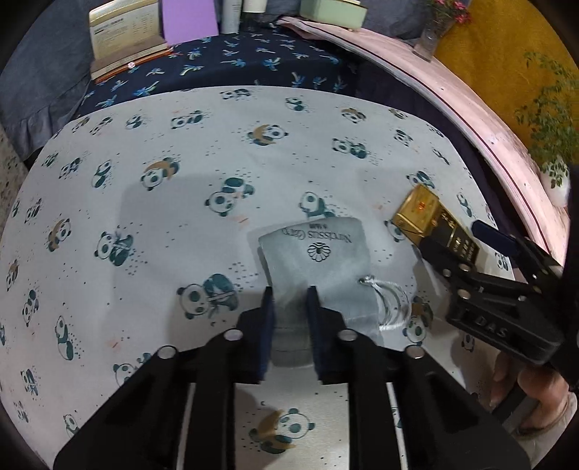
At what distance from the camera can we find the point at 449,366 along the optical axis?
0.114 metres

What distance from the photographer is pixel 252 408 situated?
0.092 metres

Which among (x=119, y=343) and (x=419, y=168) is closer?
(x=119, y=343)

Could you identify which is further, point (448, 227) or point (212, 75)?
point (212, 75)

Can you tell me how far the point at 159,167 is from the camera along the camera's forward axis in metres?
0.156

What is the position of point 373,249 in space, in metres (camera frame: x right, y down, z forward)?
(0.059, 0.010, 0.150)

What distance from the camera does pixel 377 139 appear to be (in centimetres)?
21.2

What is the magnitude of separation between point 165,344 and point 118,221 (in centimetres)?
9.5

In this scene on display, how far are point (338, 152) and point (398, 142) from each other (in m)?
0.093

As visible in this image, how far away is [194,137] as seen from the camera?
0.176 meters

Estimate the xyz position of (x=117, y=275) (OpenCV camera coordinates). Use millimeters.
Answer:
(-114, 27, 112)

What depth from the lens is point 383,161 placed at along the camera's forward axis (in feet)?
0.640

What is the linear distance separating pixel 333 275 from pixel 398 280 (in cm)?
5.4

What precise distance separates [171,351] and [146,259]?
8.1 cm

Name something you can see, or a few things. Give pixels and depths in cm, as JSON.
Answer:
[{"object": "grey pouch", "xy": [318, 260], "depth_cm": 12.8}]

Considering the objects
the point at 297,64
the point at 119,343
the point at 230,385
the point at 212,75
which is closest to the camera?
the point at 230,385

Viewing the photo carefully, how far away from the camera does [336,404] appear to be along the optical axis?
99 mm

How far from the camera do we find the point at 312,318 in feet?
0.304
